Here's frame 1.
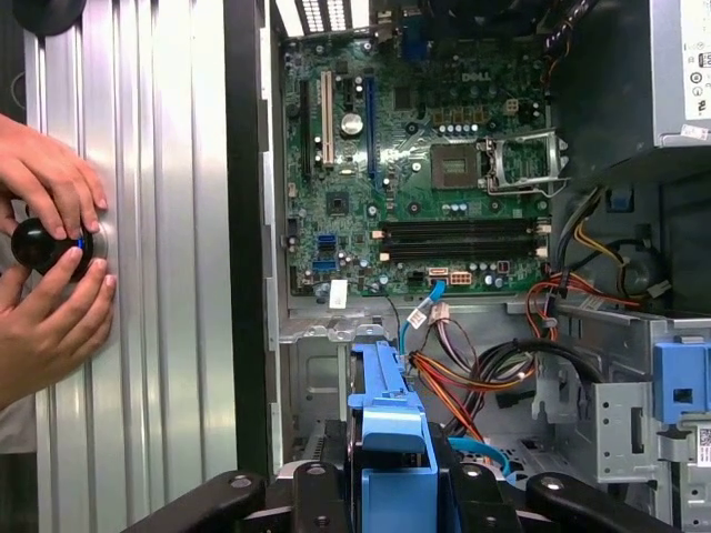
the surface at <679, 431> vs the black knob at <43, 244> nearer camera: surface at <679, 431>
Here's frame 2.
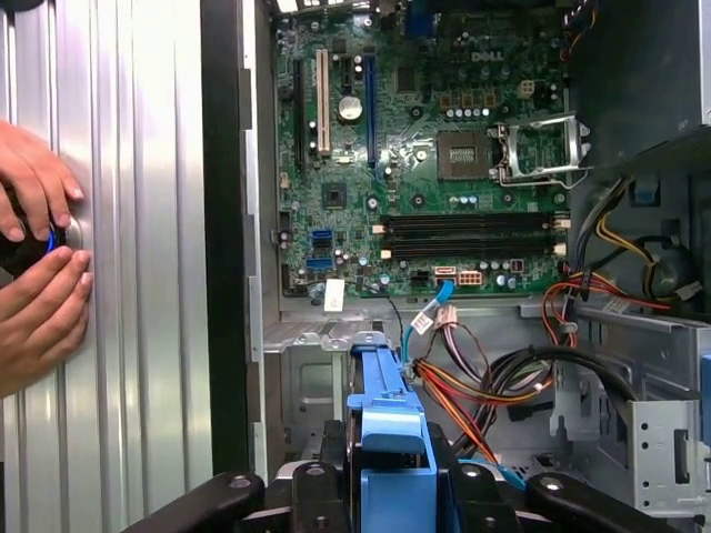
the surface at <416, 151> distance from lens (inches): 14.7
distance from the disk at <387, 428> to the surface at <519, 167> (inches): 12.2
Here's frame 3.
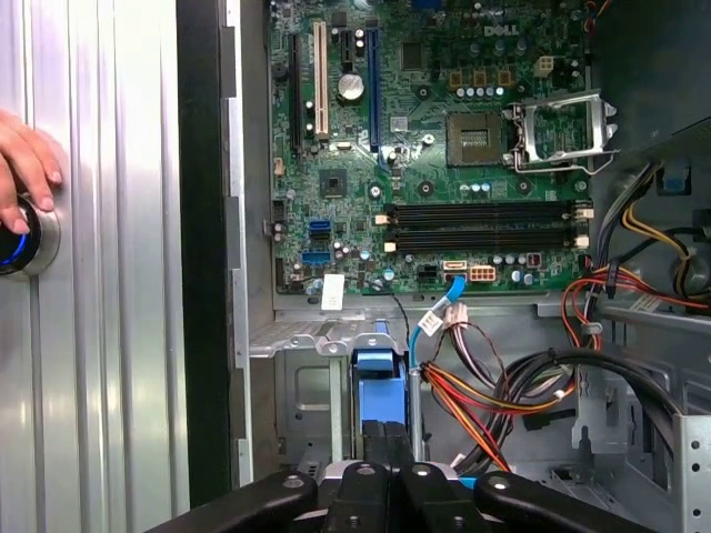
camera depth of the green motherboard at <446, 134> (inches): 13.3
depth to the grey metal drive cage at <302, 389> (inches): 14.2
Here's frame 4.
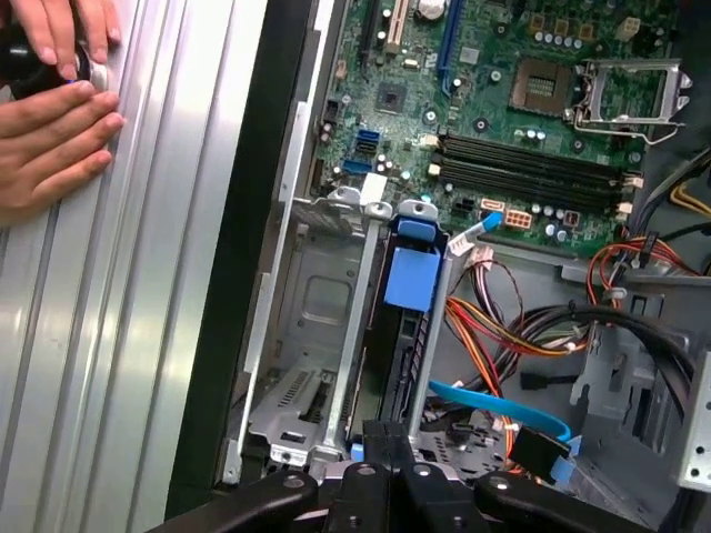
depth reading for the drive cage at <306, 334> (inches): 14.0
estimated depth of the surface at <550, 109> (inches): 13.0
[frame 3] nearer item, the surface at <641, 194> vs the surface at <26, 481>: surface at <641, 194>
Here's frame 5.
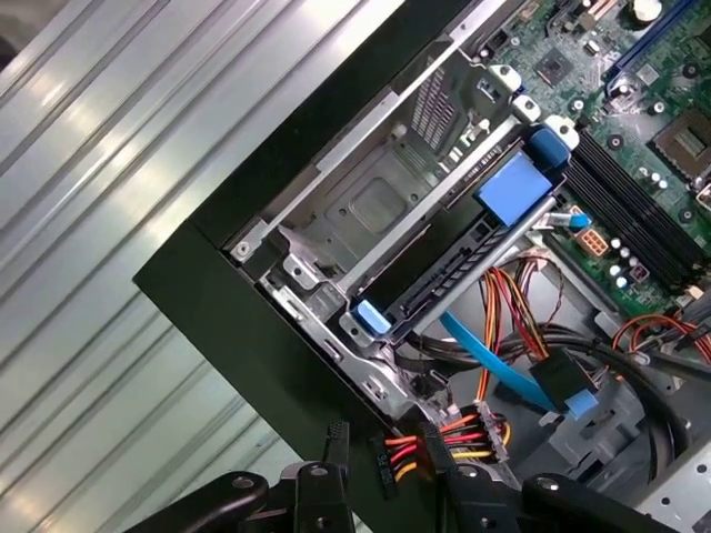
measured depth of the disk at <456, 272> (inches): 7.9
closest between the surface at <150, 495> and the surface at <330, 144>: surface at <330, 144>
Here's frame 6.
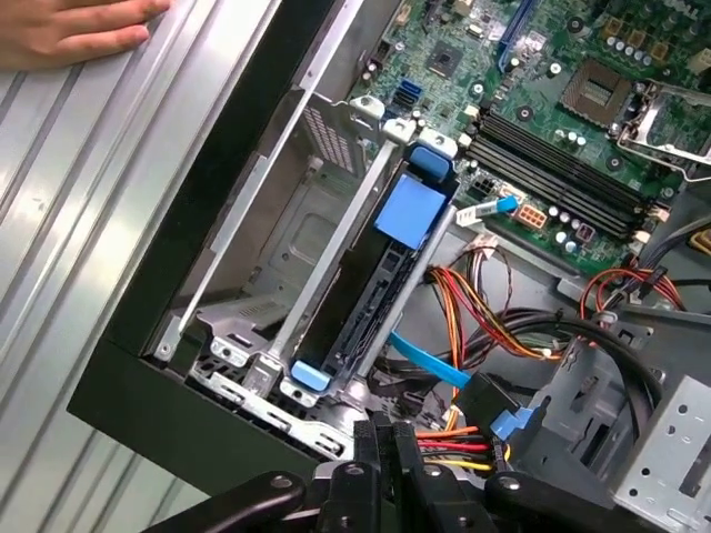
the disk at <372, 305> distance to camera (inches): 7.6
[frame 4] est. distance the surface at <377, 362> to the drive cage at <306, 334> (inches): 6.3
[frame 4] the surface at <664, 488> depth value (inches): 9.6
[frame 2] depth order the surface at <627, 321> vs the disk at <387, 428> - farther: surface at <627, 321>
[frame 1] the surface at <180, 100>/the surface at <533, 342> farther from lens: surface at <180, 100>
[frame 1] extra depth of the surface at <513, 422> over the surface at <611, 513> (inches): 12.9
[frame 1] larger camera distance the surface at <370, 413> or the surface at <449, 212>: surface at <449, 212>
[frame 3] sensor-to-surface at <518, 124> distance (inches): 13.1
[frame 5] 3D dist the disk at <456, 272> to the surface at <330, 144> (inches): 3.1
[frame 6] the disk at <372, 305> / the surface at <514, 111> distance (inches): 8.5
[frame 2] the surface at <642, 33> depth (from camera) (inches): 10.7
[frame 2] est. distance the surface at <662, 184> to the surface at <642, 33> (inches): 5.8
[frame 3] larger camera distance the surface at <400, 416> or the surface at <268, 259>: surface at <268, 259>
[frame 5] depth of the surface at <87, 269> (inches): 14.3
